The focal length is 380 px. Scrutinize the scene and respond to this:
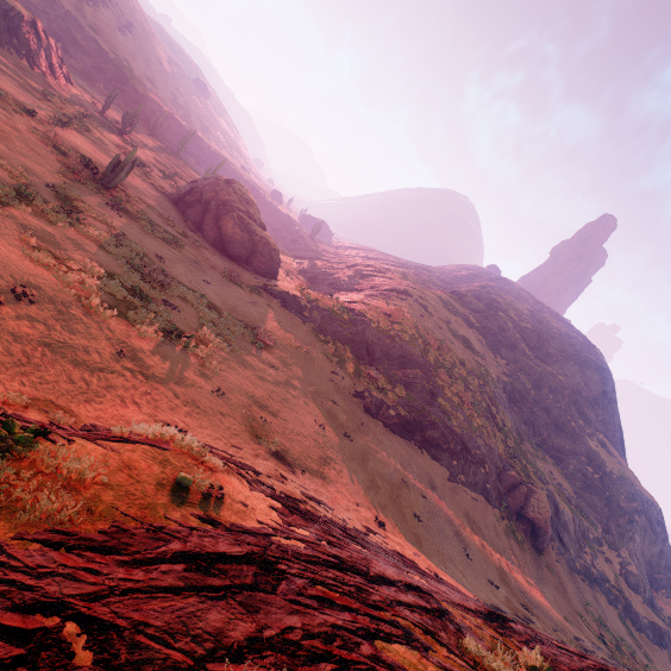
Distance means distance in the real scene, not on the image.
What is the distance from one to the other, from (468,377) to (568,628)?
1975cm

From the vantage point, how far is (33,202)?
14.7m

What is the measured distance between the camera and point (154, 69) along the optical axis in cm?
6789

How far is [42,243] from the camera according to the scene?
42.7 ft

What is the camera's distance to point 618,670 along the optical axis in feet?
23.0

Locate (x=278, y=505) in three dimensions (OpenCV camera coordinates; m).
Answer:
(-1.11, 3.31, 7.55)

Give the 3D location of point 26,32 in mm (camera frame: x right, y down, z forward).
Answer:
(-25844, -25376, 30738)

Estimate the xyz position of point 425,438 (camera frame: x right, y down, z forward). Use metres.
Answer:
(6.35, 7.24, 27.25)

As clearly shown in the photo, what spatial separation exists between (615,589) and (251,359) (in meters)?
38.8

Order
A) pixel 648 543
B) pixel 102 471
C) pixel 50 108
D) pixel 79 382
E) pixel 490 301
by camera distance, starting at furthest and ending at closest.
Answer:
pixel 490 301, pixel 648 543, pixel 50 108, pixel 79 382, pixel 102 471

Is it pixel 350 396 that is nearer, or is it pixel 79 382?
pixel 79 382

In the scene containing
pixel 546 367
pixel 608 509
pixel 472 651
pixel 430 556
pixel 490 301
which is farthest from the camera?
pixel 490 301

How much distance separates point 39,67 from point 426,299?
43.6 meters

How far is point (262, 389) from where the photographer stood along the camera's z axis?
1689 cm

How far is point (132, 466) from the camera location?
5575 mm

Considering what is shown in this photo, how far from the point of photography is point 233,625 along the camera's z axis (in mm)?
3124

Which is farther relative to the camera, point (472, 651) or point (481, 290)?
point (481, 290)

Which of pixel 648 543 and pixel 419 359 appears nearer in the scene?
pixel 419 359

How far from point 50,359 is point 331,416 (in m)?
13.4

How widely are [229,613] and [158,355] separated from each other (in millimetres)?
11144

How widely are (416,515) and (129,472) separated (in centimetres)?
1629

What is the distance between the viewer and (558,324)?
6785 cm

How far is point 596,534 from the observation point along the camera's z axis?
38.5 meters
